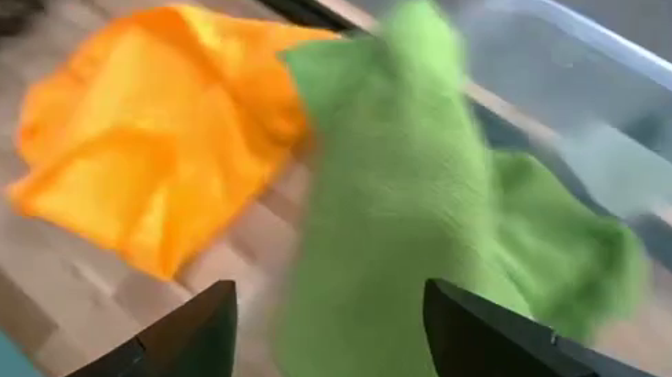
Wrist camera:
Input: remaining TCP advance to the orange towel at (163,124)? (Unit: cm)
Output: roughly 28.8cm
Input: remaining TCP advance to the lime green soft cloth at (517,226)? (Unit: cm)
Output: roughly 16.1cm
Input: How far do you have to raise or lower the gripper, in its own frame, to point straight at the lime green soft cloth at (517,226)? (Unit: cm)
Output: down by 4.3cm
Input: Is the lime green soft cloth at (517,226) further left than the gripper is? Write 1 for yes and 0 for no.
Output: 0
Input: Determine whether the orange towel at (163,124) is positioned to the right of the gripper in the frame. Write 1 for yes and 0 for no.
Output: 0
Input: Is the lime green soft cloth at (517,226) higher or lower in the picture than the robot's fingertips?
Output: higher
